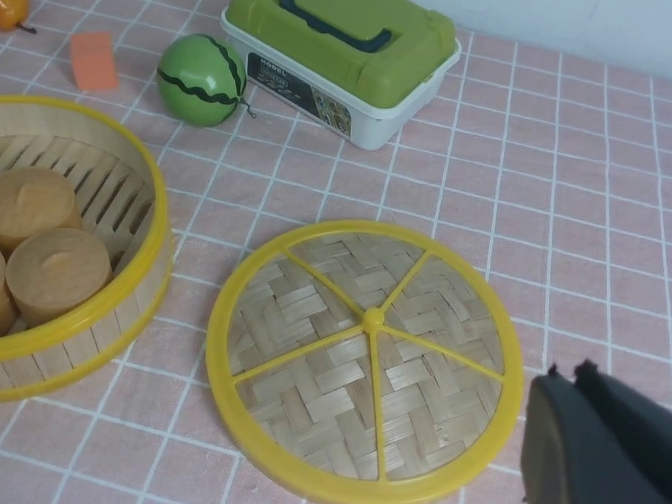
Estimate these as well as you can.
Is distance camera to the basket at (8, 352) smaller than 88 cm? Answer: Yep.
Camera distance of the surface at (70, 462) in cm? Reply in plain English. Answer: That's 42 cm.
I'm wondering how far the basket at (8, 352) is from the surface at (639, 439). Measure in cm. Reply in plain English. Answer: That's roughly 39 cm.
